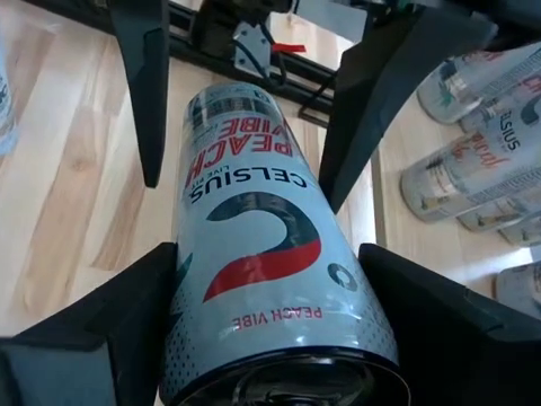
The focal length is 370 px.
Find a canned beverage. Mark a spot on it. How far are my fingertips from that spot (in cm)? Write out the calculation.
Where the fingertips would meet: at (279, 262), depth ≈ 10.9 cm
Canned beverage: at (517, 153), depth ≈ 24.1 cm
Forward = object depth - fingertip depth = 24.1 - 10.9 = 13.2 cm
Right of the fingertips ≈ 17.2 cm
Down from the fingertips ≈ -4.9 cm
Total distance = √(forward² + right² + down²) = √(13.2² + 17.2² + (-4.9)²) = 22.2 cm
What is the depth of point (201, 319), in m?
0.074
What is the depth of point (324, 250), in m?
0.083
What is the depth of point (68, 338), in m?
0.057
